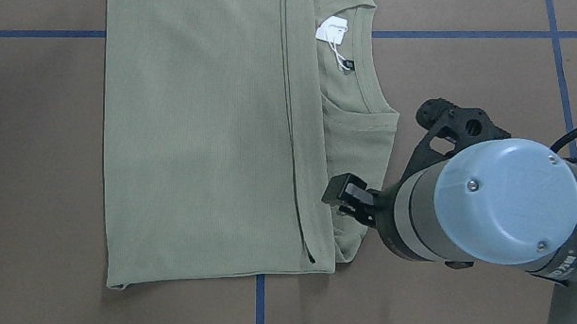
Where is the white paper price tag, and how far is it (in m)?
(332, 30), 0.897 m
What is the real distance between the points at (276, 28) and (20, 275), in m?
0.446
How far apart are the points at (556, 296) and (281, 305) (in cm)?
38.2
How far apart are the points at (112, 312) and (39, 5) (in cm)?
42.6
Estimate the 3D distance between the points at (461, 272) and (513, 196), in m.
0.430
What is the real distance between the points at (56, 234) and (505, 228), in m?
0.579
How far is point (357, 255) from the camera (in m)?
0.792
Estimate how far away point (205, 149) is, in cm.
82.2
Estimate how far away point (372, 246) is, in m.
0.797
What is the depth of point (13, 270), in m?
0.786
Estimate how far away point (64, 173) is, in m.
0.826
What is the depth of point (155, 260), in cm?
76.9
